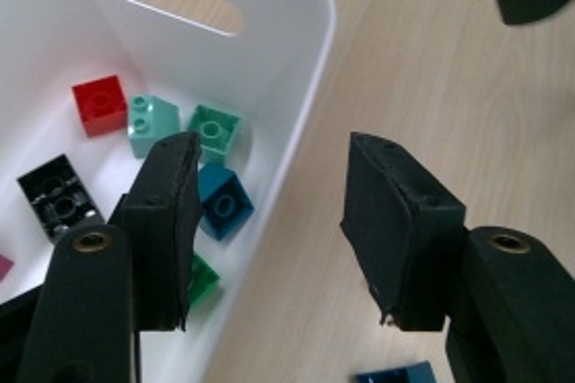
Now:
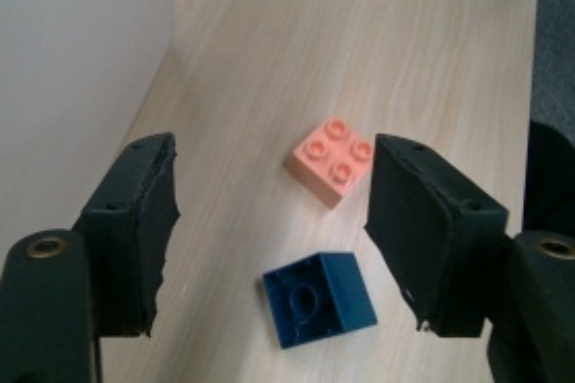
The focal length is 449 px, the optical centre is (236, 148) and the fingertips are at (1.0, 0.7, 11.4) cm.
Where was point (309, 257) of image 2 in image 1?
[397, 368]
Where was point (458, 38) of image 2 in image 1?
[516, 157]
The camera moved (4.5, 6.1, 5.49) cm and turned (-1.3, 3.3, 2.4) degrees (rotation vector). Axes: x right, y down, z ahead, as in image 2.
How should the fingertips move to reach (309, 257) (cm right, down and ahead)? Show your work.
Match in image 1: (397, 368)
Lens distortion: small
With the camera's turn undone = (397, 368) rotated by (1.3, -3.3, -2.4) degrees = (375, 345)
Shift in y = 345 − 257 = 88 px
Pixels from centre = 345 − 148 = 197 px
Depth = (focal length × move down − pixels from centre × move ahead) / shift = (449 × 6.1 − 197 × 5.49) / 88 = (2738.9 − 1081.53) / 88 = 1657.37 / 88 = 18.8 cm
Right of the camera = (x − centre x) × depth / focal length = (309 − 236) × 18.8 / 449 = 3.1 cm
Down from the camera = (y − centre y) × depth / focal length = (257 − 148) × 18.8 / 449 = 4.6 cm
From the fingertips = (right, down, depth) − fingertips = (3.1, 4.6, 18.8) − (1.0, 0.7, 11.4) = (2.1, 3.9, 7.4) cm
Would closing now pinch that exact spot? no
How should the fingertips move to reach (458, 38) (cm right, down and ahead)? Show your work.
Match in image 1: (516, 157)
Lens distortion: small
With the camera's turn undone = (516, 157) rotated by (1.3, -3.3, -2.4) degrees = (481, 136)
Shift in y = 136 − 38 = 98 px
Pixels from centre = 136 − 148 = -12 px
Depth = (focal length × move down − pixels from centre × move ahead) / shift = (449 × 6.1 − (-12) × 5.49) / 98 = (2738.9 − (-65.88)) / 98 = 2804.78 / 98 = 28.6 cm
Right of the camera = (x − centre x) × depth / focal length = (458 − 236) × 28.6 / 449 = 14.1 cm
Down from the camera = (y − centre y) × depth / focal length = (38 − 148) × 28.6 / 449 = -7.0 cm
From the fingertips = (right, down, depth) − fingertips = (14.1, -7.0, 28.6) − (1.0, 0.7, 11.4) = (13.1, -7.7, 17.2) cm
Would closing now pinch that exact spot? no
